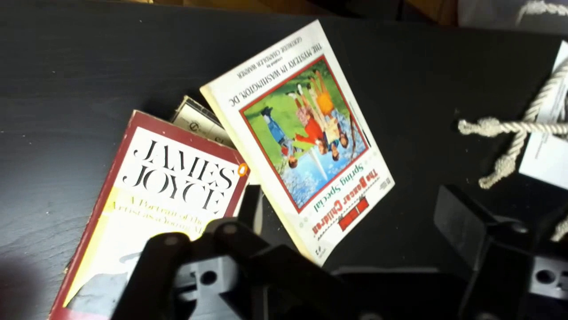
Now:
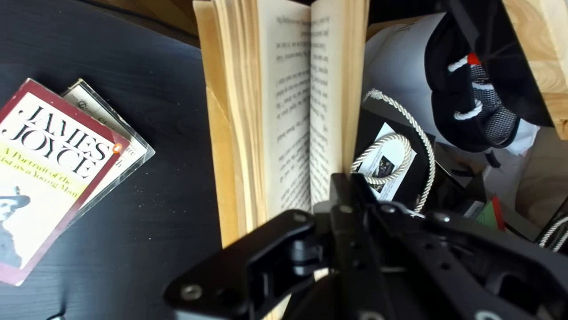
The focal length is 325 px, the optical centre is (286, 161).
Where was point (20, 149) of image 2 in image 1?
[144, 195]
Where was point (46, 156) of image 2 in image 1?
[172, 197]
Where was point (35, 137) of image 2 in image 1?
[156, 177]
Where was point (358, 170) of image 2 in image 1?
[536, 120]
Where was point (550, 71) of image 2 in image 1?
out of view
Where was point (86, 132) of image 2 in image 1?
[206, 159]
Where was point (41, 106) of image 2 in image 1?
[154, 140]
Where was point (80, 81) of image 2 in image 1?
[186, 98]
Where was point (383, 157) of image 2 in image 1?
[567, 93]
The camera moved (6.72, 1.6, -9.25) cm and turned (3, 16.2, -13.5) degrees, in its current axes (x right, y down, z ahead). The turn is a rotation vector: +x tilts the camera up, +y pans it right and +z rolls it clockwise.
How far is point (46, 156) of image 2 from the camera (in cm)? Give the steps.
Same point in image 1: (172, 197)
Lens distortion: small
Corrected for the turn = (172, 197) rotated by (-3, -16.2, 13.5) degrees = (45, 177)
Disparity in y = 177 - 156 = 21 px
Pixels from centre = 177 - 161 = 16 px
Depth = (focal length * move down - pixels from centre * move ahead) / disparity = (325 * 1.6 - 16 * (-9.25)) / 21 = (520 - (-148)) / 21 = 668 / 21 = 31.8 cm
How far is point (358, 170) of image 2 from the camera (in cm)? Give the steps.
Same point in image 1: (536, 120)
Lens distortion: small
Corrected for the turn = (536, 120) rotated by (-3, -16.2, 13.5) degrees = (414, 183)
Disparity in x = 414 - 358 = 56 px
Pixels from centre = 414 - 286 = 128 px
Depth = (focal length * move right - pixels from centre * move ahead) / disparity = (325 * 6.72 - 128 * (-9.25)) / 56 = (2184 - (-1184)) / 56 = 3368 / 56 = 60.1 cm
